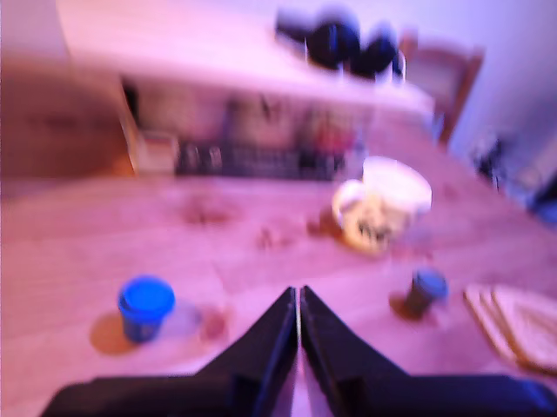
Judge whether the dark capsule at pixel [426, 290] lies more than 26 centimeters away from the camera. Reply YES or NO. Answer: YES.
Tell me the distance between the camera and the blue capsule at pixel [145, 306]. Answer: Approximately 26.5 centimeters.
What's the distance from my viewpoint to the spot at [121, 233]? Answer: Approximately 36.6 centimeters.
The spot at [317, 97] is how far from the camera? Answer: Approximately 44.7 centimeters.
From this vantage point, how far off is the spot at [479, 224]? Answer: Approximately 62.5 centimeters.
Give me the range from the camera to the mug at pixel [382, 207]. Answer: Approximately 42.9 centimeters.
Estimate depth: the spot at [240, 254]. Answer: Approximately 39.5 centimeters.
